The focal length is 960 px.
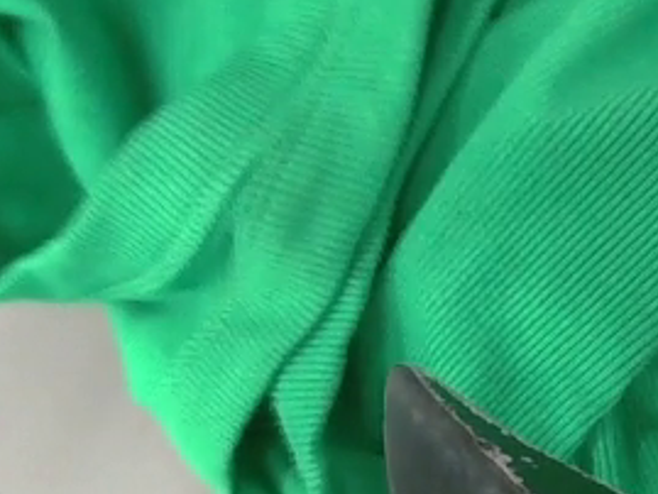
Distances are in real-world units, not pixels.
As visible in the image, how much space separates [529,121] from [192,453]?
101mm

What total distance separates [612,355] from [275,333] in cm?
6.2

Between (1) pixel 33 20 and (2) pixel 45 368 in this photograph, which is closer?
(1) pixel 33 20

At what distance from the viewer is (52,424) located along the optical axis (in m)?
0.268

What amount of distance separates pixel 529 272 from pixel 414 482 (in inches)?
2.34

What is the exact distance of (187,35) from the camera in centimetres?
22.3

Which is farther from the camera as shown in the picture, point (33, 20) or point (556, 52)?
point (33, 20)

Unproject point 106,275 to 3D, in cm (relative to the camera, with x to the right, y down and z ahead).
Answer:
(-4.6, 0.6, 19.6)

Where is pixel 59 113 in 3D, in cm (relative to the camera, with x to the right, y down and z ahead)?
(-6.1, -3.0, 21.1)

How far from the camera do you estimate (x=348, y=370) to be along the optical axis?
0.625ft

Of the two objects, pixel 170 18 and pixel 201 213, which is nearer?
pixel 201 213

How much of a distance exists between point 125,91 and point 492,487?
0.483ft

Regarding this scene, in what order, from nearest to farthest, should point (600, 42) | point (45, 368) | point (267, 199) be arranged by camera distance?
point (600, 42) → point (267, 199) → point (45, 368)

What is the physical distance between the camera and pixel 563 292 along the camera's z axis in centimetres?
17.5

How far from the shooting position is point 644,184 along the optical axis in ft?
0.535

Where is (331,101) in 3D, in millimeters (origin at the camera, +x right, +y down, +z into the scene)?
(0, -28, 185)

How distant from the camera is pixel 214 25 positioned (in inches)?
8.63

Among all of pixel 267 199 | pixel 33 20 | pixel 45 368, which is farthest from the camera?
pixel 45 368

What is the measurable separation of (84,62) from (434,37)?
7.8 cm

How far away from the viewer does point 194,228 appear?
18.3cm

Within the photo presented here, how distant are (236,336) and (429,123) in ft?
0.187

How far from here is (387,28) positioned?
184 mm

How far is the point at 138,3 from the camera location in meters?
0.221
